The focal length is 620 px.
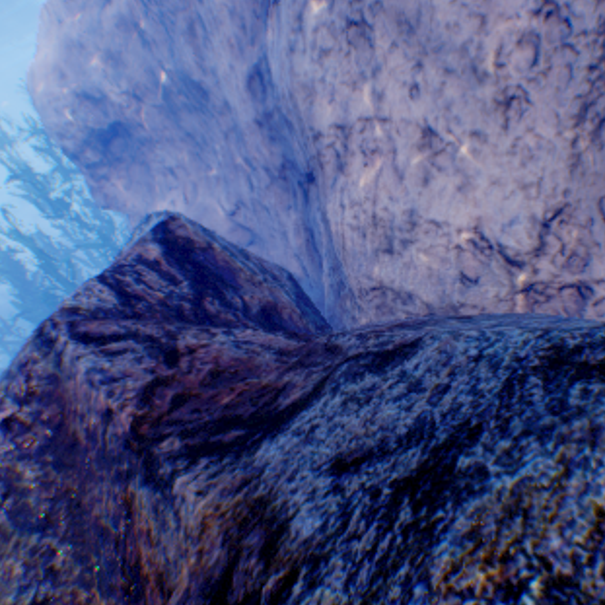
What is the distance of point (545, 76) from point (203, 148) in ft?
19.8

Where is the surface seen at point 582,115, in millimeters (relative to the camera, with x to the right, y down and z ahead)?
(2163, -1440, 4547)

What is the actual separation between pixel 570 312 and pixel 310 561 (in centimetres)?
405

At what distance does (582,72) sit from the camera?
4438 millimetres

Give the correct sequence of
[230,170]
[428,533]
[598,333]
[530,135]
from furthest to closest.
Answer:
[230,170]
[530,135]
[598,333]
[428,533]

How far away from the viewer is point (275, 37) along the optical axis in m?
6.52

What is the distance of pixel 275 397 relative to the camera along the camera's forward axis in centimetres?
266

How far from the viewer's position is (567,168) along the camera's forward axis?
463 cm

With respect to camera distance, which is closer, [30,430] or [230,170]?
[30,430]

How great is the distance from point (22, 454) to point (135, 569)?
0.77m

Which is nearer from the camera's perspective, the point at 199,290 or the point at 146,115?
the point at 199,290

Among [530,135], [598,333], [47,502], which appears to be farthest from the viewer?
[530,135]

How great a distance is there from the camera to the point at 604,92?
14.7ft

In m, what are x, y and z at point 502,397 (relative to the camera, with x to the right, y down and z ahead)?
(0.57, 0.27, 1.71)

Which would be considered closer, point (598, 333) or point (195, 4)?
point (598, 333)

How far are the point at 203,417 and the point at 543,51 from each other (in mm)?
3736

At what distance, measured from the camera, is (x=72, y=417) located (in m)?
2.89

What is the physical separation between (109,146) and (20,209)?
44.8 m

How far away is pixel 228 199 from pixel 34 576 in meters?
7.18

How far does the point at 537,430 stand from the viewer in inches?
57.2

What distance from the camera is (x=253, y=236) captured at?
959 cm

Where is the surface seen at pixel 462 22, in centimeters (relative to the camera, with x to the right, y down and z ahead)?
(126, -219, 469)

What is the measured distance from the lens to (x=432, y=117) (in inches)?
194
